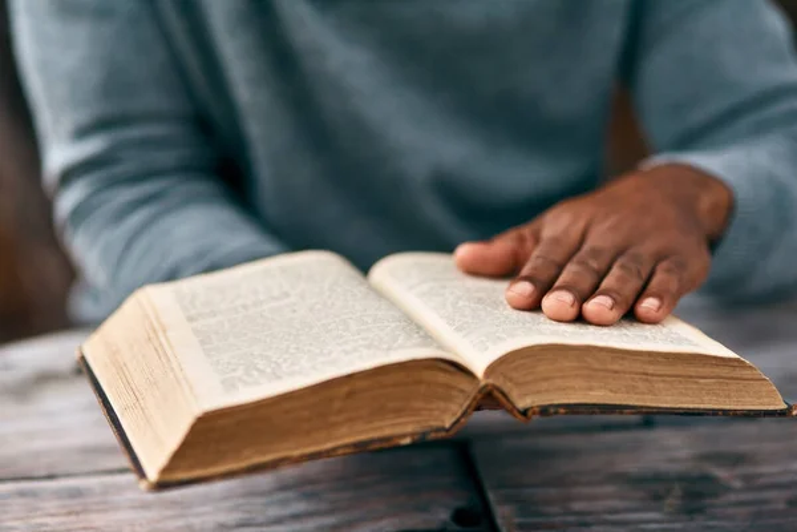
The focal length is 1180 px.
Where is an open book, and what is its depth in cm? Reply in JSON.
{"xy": [372, 363], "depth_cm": 49.0}
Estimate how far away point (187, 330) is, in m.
0.545
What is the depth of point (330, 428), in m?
0.487
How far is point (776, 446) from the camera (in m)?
0.611
